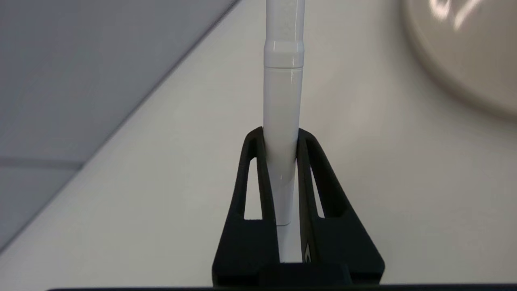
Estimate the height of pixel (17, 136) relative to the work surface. 8.0 cm
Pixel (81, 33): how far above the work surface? 9.6 cm
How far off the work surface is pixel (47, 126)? 6.6 cm
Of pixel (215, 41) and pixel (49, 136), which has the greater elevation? pixel (49, 136)
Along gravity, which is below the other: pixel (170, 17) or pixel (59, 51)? pixel (170, 17)
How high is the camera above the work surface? 24.1 cm
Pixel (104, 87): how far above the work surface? 4.9 cm
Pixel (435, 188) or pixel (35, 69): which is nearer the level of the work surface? pixel (435, 188)
